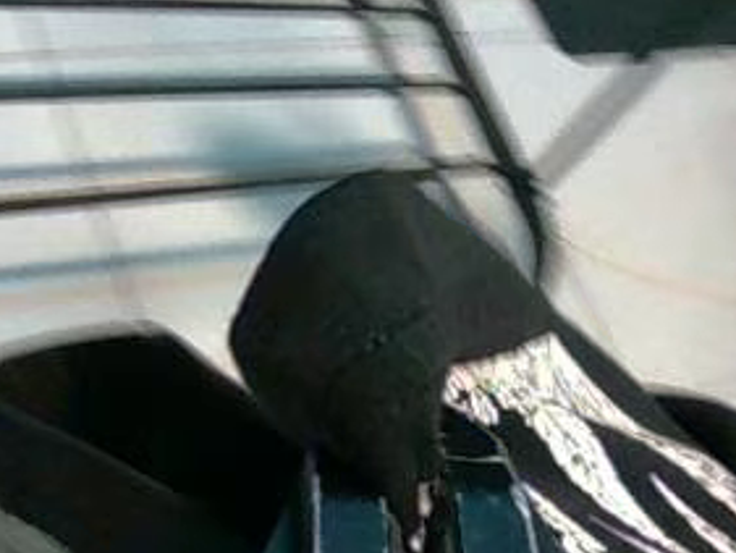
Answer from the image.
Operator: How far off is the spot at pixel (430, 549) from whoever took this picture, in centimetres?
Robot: About 7.9 cm from the camera.
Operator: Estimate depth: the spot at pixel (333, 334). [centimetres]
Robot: Around 9.0 cm.
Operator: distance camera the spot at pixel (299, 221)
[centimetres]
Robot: The depth is 12.7 cm.
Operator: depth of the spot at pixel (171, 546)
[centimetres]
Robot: 10.9 cm or so.
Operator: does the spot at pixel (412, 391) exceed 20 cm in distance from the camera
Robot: No
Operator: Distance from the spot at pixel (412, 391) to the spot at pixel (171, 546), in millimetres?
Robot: 38 mm
